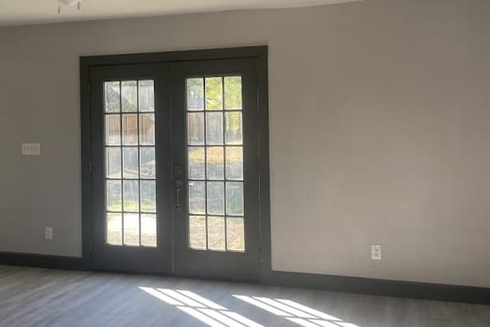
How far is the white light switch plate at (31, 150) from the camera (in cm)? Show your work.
Endpoints: (20, 149), (40, 149)
Actual size: about 21.8 cm
Size in pixels = 40 - 20 = 20 px
Focal length: about 480 px
Distance from the camera = focal length * actual size / size in pixels = 480 * 21.8 / 20 = 523.2 cm
